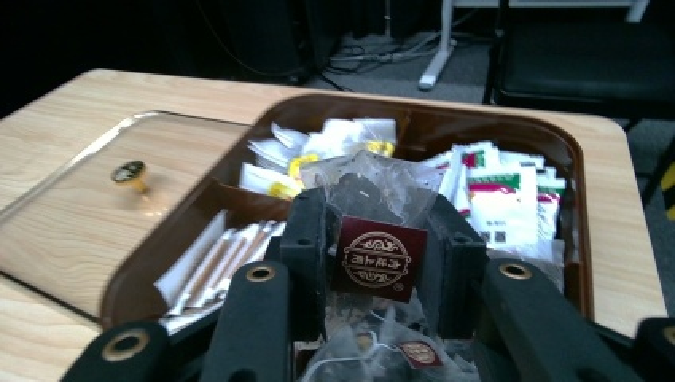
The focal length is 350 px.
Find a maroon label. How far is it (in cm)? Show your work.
Location: (381, 249)
Edges: (338, 252), (416, 266)
Apparent span = √((416 − 338)² + (266 − 252)²) = 79 px
Actual span ≈ 2.0 cm
Distance from the camera = focal length × actual span / apparent span = 350 × 2.0 / 79 = 8.9 cm
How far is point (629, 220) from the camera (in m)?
0.262
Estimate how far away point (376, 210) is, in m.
0.093
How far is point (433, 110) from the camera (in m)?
0.300
